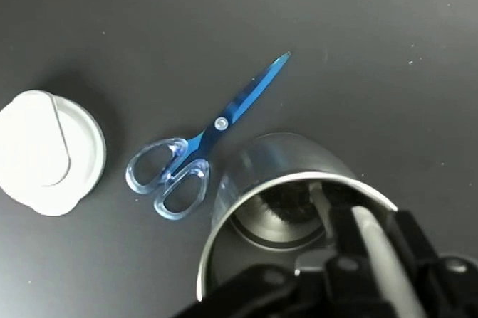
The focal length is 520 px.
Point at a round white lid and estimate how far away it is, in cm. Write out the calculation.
Pixel: (43, 144)
Endpoints: (2, 109), (88, 192)
Apparent size = sqrt((88 - 2)^2 + (192 - 109)^2) = 120 px
Actual size: about 8.8 cm
Depth = focal length * actual size / apparent size = 520 * 8.8 / 120 = 38.1 cm
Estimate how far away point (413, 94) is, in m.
0.418
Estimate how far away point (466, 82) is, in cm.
41.8
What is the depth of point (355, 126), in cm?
41.9
